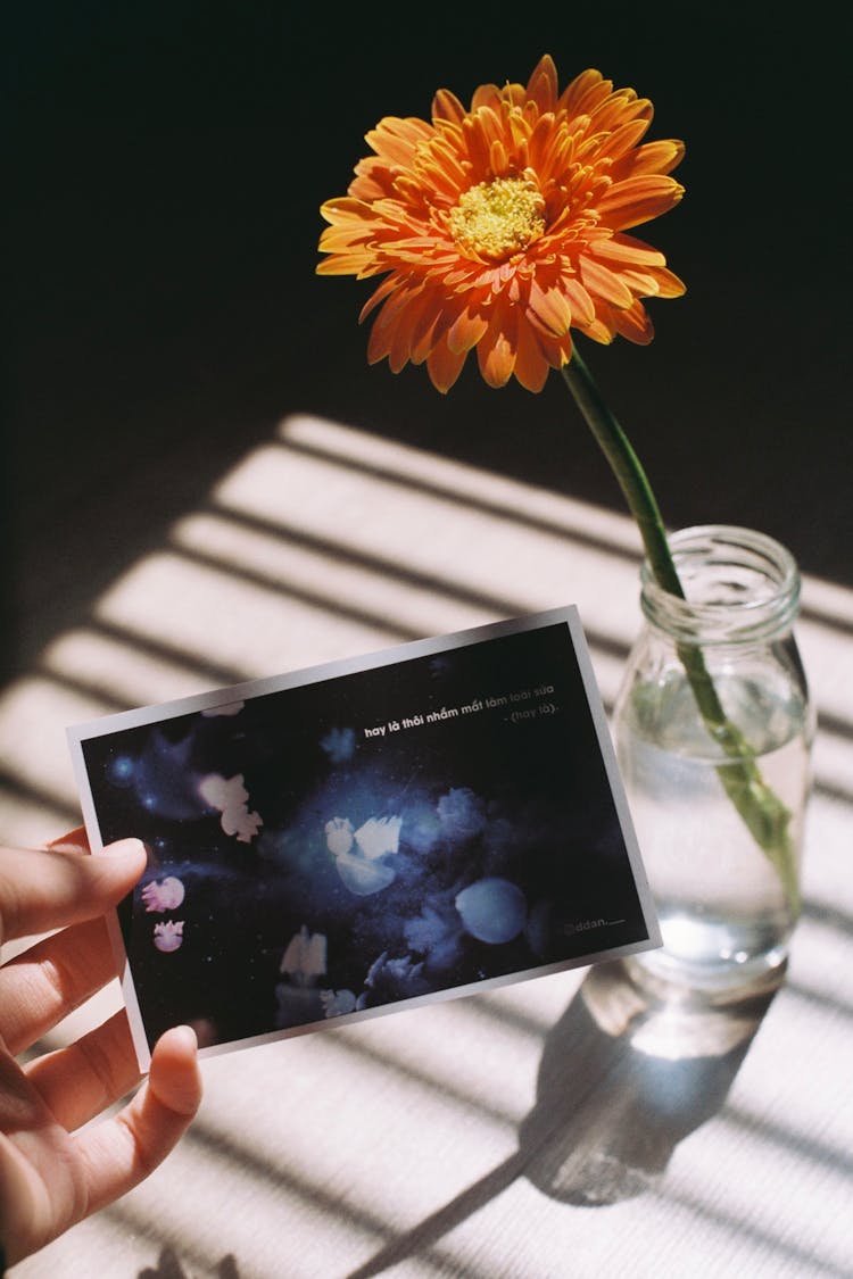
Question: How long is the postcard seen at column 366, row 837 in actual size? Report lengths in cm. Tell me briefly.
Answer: Somewhere around 14.7 centimeters.

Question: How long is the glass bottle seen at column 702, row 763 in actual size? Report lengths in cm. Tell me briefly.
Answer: Somewhere around 14.0 centimeters.

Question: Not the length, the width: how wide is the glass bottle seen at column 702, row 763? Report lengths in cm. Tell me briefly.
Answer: I'd put it at 5.6 centimeters.

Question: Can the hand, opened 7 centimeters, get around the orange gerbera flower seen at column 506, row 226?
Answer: No.

